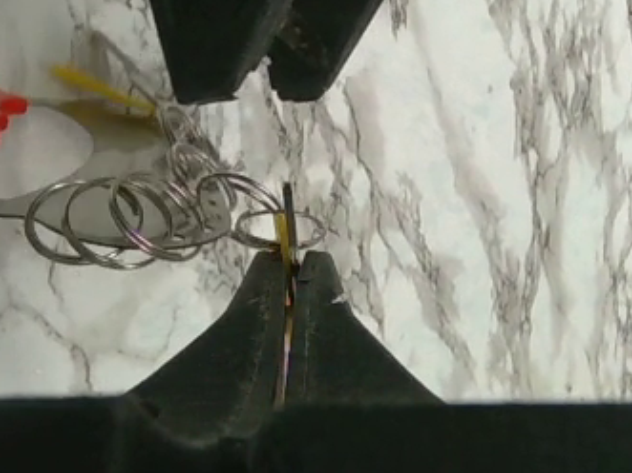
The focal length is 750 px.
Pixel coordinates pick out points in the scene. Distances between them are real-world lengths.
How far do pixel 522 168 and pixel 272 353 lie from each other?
0.391 metres

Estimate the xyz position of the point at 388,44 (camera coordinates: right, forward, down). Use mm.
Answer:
(37, 380, -99)

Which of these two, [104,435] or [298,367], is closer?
[104,435]

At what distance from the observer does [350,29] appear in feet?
0.509

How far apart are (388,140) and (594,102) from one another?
202 mm

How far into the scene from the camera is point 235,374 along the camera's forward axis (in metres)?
0.089

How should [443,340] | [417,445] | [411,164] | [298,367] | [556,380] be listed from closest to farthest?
[417,445] → [298,367] → [411,164] → [443,340] → [556,380]

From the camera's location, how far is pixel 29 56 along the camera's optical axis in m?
0.268

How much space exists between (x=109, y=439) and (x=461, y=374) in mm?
412

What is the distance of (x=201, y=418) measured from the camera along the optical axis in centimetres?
7.4

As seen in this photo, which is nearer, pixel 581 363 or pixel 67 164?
pixel 67 164

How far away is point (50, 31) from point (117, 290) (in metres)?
0.102

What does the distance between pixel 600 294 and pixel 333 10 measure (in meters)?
0.428

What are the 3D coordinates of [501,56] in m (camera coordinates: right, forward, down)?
(0.110, 0.438, -0.108)

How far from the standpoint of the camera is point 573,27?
485 mm

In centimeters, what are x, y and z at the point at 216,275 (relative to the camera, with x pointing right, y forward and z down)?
(-4.3, 32.7, 1.6)

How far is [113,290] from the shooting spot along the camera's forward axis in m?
0.297

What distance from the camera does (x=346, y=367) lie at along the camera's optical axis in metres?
0.091

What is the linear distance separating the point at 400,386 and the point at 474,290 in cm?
36.2

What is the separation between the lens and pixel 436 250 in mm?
414

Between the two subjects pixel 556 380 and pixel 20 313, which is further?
pixel 556 380

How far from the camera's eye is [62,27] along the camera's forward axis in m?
0.275

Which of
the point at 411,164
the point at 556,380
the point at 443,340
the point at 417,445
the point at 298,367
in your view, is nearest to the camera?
the point at 417,445
